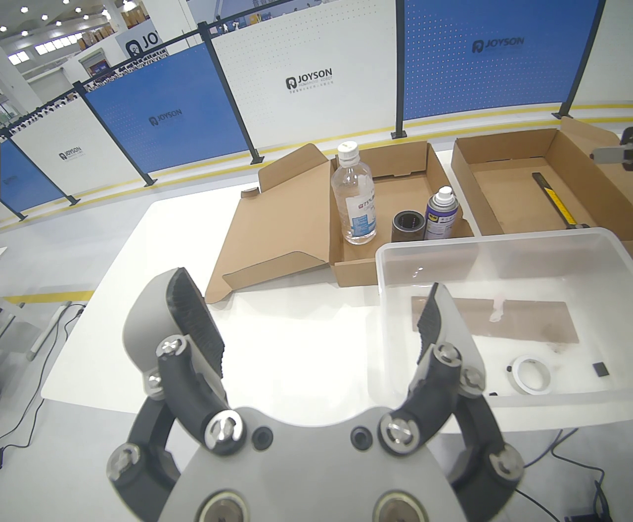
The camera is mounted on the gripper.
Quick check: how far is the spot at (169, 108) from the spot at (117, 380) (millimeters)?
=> Approx. 2834 mm
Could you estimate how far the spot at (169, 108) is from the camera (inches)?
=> Approx. 89.6 in
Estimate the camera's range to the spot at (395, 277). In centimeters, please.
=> Approx. 36.6 cm
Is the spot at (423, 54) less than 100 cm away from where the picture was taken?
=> Nope
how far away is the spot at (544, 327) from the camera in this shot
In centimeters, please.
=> Approx. 30.5 cm
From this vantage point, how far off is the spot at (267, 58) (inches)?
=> Approx. 75.0 in
